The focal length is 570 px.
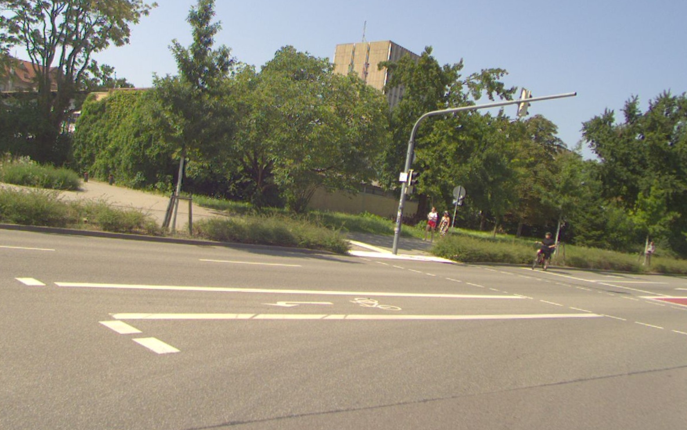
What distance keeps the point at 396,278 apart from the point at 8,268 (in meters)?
9.28

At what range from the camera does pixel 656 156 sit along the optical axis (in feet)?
216

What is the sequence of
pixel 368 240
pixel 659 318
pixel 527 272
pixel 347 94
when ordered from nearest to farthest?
pixel 659 318 → pixel 527 272 → pixel 368 240 → pixel 347 94

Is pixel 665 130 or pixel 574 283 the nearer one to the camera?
pixel 574 283

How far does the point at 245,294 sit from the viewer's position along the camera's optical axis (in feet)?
28.9

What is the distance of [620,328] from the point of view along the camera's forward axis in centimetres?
1176

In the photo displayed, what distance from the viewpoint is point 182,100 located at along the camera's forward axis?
50.2 feet

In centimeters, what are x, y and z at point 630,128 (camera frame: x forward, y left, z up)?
(6785, -3157, 927)

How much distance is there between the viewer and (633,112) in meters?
70.7

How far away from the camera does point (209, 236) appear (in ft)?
53.9

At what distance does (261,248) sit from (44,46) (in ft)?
118

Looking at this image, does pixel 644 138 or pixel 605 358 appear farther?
pixel 644 138

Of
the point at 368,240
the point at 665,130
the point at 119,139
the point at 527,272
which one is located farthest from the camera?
the point at 665,130

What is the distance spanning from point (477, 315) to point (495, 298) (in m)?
3.29

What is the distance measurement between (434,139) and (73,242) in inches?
1106

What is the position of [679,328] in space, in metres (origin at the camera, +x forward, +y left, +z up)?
(13.19, -7.05, -2.29)

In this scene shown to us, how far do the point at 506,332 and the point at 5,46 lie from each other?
44.3 metres

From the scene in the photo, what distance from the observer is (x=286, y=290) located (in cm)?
1003

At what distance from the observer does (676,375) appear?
7936 mm

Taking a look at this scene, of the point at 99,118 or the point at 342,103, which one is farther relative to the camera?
the point at 99,118

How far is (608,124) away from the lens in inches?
2845

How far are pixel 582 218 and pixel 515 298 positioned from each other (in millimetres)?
53063

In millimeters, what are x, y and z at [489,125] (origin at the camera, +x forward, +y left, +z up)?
(36134, -8784, 5235)
